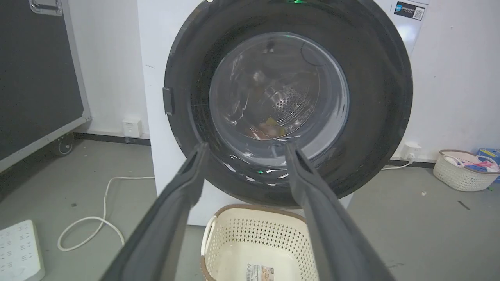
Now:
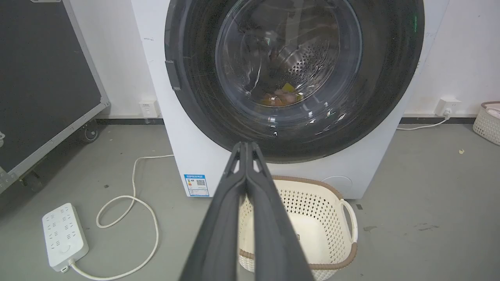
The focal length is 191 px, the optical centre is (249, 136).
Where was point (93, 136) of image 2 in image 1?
[67, 149]
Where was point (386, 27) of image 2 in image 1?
[355, 82]
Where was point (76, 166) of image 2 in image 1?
[43, 180]
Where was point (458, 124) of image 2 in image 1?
[420, 167]
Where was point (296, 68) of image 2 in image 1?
[279, 105]
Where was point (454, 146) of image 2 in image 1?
[417, 187]
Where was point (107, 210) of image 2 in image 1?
[71, 231]
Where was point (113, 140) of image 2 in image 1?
[87, 156]
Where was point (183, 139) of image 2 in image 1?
[167, 162]
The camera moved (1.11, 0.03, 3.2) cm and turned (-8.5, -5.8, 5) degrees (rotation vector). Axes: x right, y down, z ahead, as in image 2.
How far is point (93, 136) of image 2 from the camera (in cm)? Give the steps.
Same point in image 1: (67, 149)
Lens distortion: too large to triangulate
Depth: about 105.1 cm
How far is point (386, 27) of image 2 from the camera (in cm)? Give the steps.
Same point in image 1: (355, 82)
Lens distortion: too large to triangulate
Depth: about 33.6 cm
